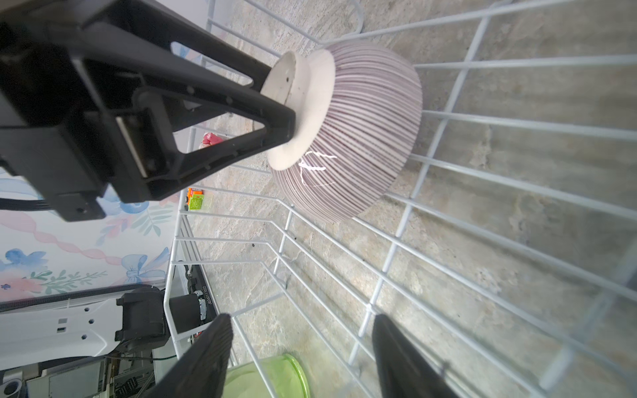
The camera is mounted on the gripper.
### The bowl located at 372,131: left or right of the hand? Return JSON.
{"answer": "right"}

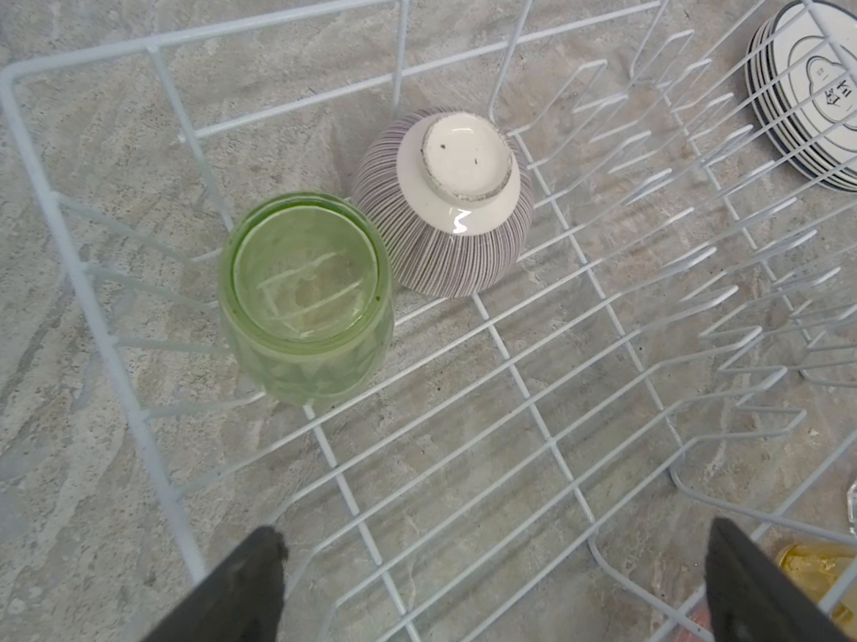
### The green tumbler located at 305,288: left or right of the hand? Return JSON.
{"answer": "left"}

